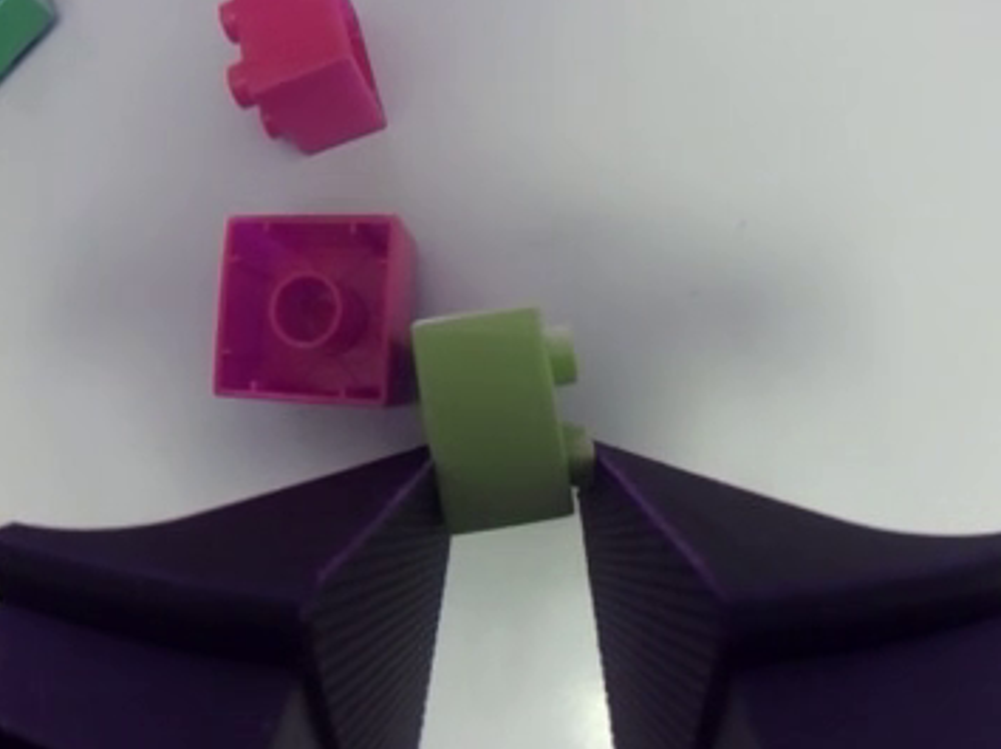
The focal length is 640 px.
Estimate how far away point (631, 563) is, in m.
0.070
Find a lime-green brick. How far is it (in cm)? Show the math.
Location: (490, 363)
Edge pixels: (484, 314), (525, 522)
Size in pixels = sqrt((525 - 484)^2 + (522 - 314)^2) = 212 px
Real size: about 3.2 cm
Distance = focal length * real size / size in pixels = 640 * 3.2 / 212 = 9.7 cm
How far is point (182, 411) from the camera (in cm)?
12.2
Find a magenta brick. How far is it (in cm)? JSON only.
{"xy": [303, 77], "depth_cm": 10.2}
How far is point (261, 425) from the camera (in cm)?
12.1
